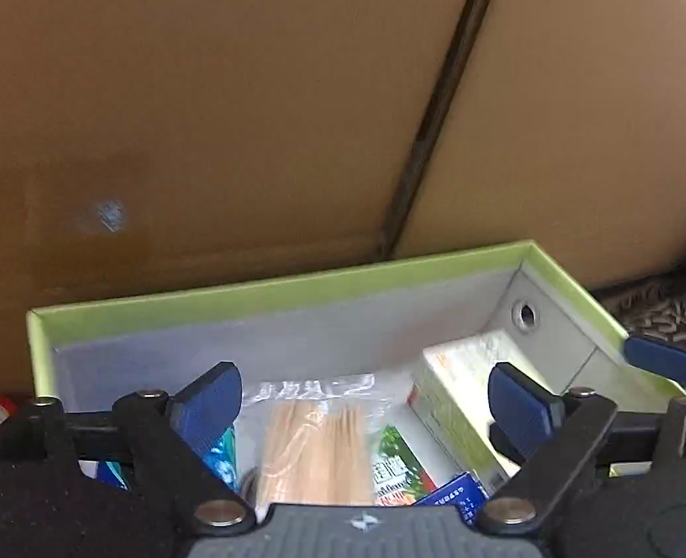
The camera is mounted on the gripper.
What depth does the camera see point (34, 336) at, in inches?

5.9 in.

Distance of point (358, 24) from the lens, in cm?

17.5 cm.

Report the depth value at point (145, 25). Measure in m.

0.137 m.

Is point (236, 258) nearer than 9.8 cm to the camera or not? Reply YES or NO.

NO.

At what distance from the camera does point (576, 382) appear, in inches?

10.6 in.

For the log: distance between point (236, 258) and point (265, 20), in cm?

10.9 cm.

